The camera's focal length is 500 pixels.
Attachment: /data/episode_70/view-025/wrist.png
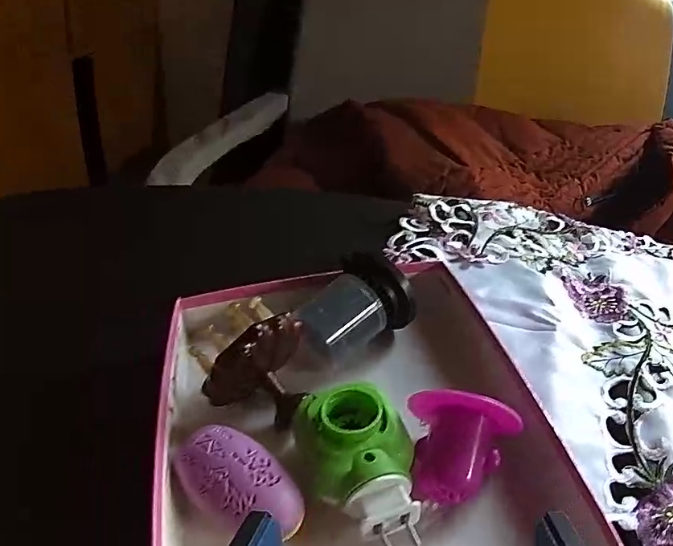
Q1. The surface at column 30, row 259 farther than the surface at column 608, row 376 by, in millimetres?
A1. Looks like 147 mm.

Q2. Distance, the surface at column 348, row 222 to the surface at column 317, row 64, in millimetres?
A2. Straight line: 645 mm.

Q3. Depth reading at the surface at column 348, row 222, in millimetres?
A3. The surface at column 348, row 222 sits about 467 mm away.

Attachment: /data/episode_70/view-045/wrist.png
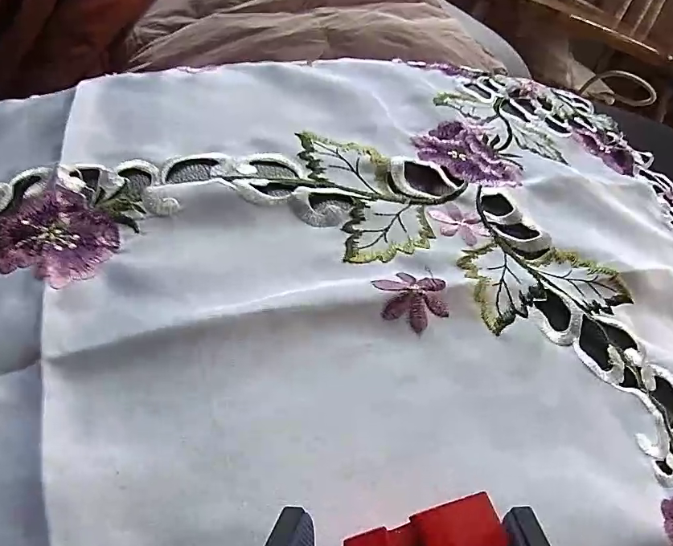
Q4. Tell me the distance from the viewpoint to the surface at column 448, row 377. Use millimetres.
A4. It's about 160 mm away.

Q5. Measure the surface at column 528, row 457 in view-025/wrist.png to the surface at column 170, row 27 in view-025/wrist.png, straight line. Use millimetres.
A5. About 1457 mm.

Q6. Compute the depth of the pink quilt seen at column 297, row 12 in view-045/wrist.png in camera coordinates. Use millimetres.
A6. 408 mm from the camera.

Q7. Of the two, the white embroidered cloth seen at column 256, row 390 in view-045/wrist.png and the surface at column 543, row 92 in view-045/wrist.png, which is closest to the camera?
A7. The white embroidered cloth seen at column 256, row 390 in view-045/wrist.png is the nearer one.

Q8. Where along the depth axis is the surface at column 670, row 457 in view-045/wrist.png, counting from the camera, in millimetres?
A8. That's 150 mm.

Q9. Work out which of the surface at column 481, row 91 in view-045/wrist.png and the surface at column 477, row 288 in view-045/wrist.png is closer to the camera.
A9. The surface at column 477, row 288 in view-045/wrist.png sits closer.

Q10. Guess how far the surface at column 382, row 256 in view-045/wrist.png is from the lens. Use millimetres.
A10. About 193 mm from the camera.

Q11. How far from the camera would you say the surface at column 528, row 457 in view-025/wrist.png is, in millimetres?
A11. It's 226 mm away.

